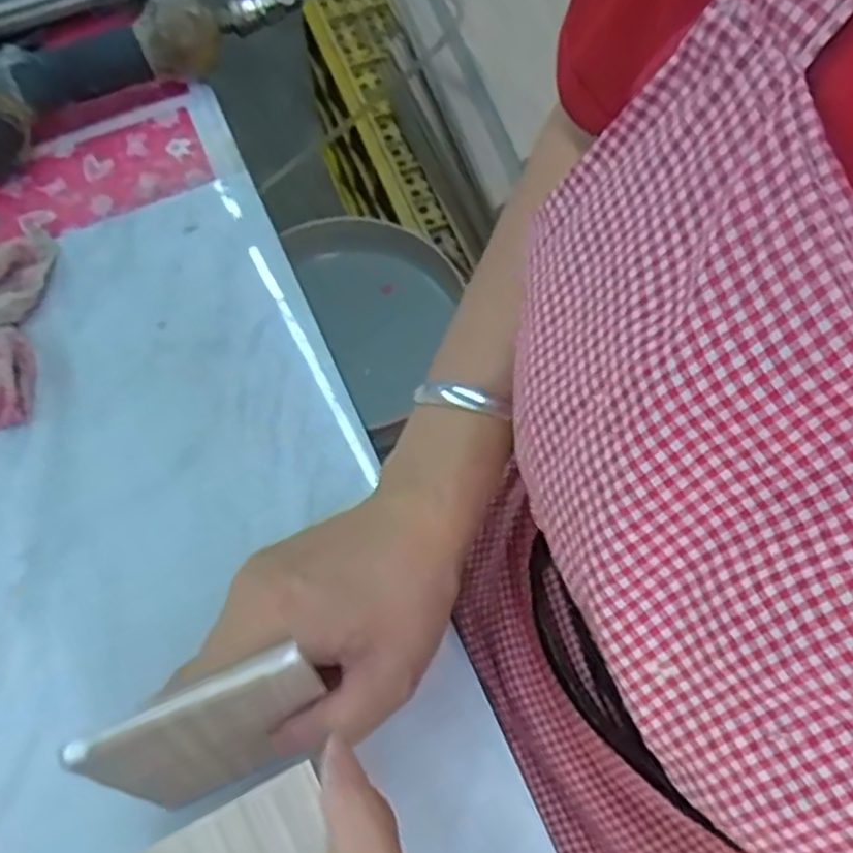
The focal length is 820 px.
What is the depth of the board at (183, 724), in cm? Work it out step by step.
Edges: (81, 776), (313, 666)
Physical span ≈ 9.9 cm
Apparent span = √((313 - 81)² + (776 - 666)²) = 257 px
Depth = focal length × physical span / apparent span = 820 × 9.9 / 257 = 31.6 cm
